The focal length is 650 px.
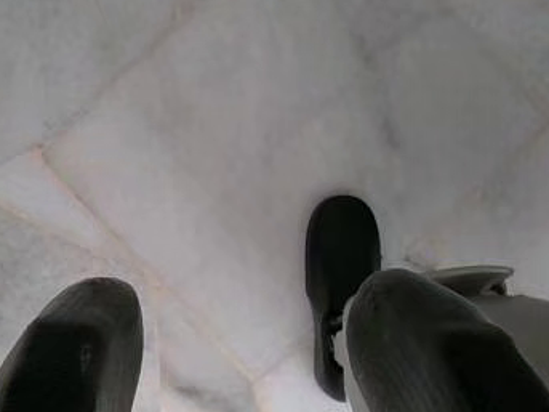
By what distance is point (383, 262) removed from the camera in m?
0.664

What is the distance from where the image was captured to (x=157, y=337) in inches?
25.79

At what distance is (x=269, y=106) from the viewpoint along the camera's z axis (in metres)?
0.657

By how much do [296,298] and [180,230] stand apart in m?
0.137

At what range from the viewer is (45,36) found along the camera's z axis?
650 millimetres

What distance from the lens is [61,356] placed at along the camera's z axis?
6.6cm

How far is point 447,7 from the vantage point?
0.663m

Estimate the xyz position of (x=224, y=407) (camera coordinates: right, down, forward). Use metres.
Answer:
(-0.051, 0.208, 0.657)

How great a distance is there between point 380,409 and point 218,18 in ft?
2.003

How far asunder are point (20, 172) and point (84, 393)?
2.101 feet

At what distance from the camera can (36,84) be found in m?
0.650

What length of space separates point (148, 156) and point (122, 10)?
0.147 m

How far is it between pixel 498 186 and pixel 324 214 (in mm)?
171

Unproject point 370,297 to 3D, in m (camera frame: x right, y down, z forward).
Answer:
(0.014, 0.014, 0.098)

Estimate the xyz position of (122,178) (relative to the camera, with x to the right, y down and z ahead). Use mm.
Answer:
(-155, -28, 653)

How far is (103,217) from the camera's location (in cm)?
65.4

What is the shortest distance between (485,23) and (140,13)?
13.22 inches

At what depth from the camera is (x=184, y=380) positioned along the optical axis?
0.656 metres
